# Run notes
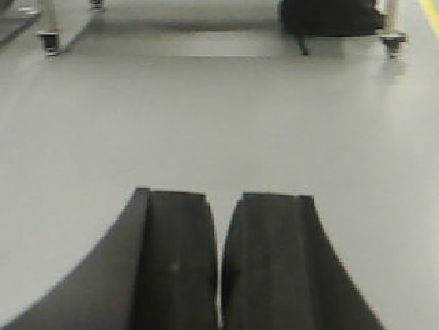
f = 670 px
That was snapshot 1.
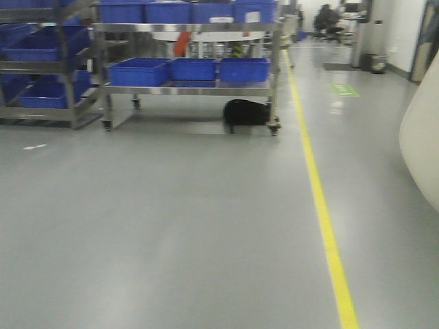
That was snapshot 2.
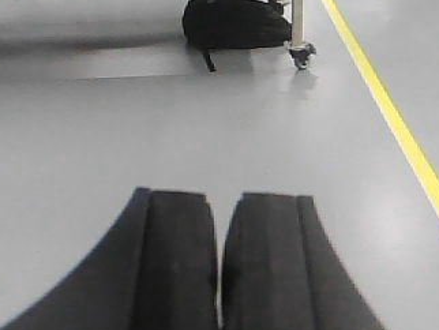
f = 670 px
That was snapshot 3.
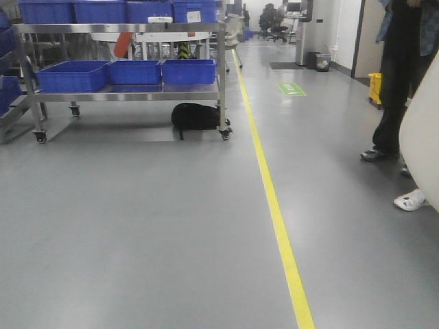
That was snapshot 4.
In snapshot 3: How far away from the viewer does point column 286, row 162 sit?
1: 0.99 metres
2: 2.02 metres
2: 2.02 metres
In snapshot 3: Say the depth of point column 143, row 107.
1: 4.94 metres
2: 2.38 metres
2: 2.38 metres
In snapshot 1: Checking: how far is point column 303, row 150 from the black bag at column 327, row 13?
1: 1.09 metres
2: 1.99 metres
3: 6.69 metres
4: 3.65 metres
1: 1.09 metres
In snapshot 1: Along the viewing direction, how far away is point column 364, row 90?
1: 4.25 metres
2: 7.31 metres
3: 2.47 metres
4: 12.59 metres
3: 2.47 metres
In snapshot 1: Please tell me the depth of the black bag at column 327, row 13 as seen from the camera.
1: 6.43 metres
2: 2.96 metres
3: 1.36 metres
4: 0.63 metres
2: 2.96 metres
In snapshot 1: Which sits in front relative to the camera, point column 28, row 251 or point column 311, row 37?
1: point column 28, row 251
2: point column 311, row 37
1: point column 28, row 251
